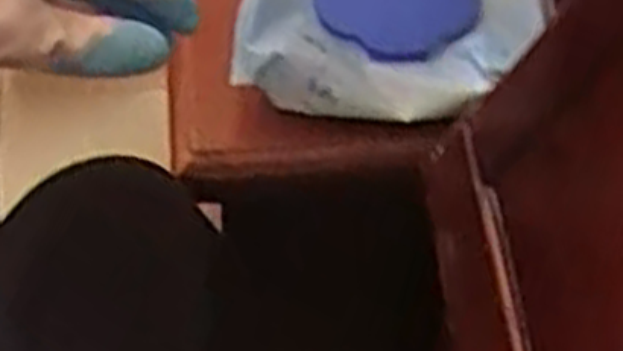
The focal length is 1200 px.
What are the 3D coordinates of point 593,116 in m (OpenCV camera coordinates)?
(0.149, -0.031, 0.633)

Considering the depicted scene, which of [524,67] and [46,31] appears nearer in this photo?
[46,31]

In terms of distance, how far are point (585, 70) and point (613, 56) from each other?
0.023m

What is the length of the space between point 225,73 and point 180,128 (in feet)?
0.147

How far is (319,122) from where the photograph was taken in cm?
70.8

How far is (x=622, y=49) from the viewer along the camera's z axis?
0.583 metres

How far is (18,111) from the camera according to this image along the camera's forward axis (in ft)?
2.498

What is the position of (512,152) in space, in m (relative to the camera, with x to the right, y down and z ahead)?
(0.115, -0.013, 0.686)

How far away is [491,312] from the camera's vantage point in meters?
0.613

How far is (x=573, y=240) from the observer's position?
0.683m

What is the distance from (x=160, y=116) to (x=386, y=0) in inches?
5.95

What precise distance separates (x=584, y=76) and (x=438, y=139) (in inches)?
3.70

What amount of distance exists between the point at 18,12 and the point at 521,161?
0.308 m

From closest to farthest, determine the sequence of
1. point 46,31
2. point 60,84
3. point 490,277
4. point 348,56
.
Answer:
point 46,31
point 490,277
point 348,56
point 60,84

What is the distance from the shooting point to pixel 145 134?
0.727 metres

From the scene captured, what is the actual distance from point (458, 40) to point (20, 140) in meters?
0.283

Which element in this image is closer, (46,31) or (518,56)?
(46,31)

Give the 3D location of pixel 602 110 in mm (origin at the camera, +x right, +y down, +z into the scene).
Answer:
(152, -34, 626)

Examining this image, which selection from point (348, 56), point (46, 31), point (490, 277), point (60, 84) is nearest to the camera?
point (46, 31)

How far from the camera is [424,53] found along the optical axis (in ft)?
2.351

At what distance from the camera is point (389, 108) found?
2.265ft

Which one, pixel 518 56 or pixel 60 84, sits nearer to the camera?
pixel 518 56

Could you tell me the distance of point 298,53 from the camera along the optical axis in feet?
2.201
